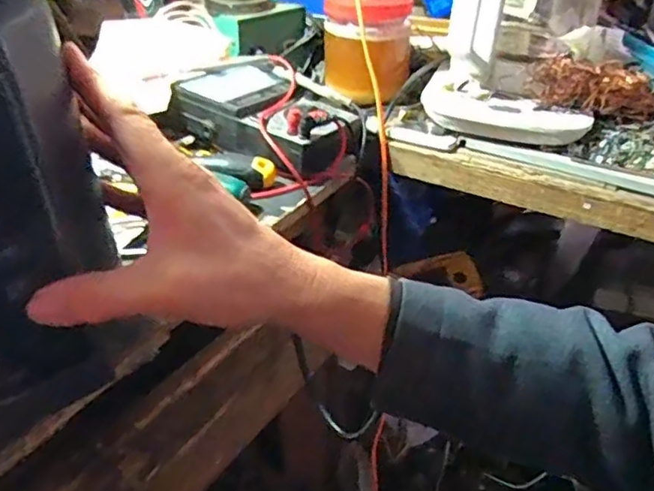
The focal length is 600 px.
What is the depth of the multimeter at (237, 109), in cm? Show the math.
Opposite edges: (175, 82), (361, 141)
True span ≈ 18.7 cm
Apparent span = √((361 - 175)² + (141 - 82)²) = 195 px
Distance from the camera = focal length · true span / apparent span = 600 · 18.7 / 195 = 57.5 cm
